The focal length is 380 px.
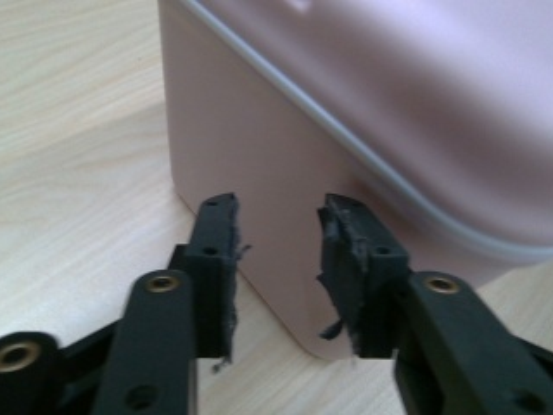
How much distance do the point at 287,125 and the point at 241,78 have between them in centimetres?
1.9

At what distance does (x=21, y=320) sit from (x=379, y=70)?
0.617 feet

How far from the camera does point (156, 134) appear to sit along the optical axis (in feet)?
0.82

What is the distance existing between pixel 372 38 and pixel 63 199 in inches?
7.65

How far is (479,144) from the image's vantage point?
7.8 cm

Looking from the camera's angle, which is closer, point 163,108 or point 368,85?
point 368,85

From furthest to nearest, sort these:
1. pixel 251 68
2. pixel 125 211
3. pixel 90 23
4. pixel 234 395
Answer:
pixel 90 23 → pixel 125 211 → pixel 234 395 → pixel 251 68

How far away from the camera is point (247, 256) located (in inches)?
7.23

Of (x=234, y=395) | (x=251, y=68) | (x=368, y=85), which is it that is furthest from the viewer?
(x=234, y=395)

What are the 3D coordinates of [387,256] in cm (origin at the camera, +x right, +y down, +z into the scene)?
(2.1, 0.9, 7.3)

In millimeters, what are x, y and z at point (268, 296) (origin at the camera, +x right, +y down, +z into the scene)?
(-4, 45, 189)

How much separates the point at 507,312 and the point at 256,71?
0.21 meters

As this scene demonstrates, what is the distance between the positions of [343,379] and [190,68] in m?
0.16

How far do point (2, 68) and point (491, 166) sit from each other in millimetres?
316

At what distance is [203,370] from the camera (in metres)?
0.17

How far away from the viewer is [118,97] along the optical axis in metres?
0.26

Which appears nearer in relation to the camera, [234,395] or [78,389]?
[78,389]

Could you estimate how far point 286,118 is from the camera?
0.10 metres

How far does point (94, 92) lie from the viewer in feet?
0.86

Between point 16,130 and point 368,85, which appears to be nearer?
point 368,85

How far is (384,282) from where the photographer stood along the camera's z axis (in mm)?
75

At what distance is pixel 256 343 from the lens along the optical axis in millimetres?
186

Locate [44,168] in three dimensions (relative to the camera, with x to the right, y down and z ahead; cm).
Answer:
(-14.2, -2.4, 21.8)
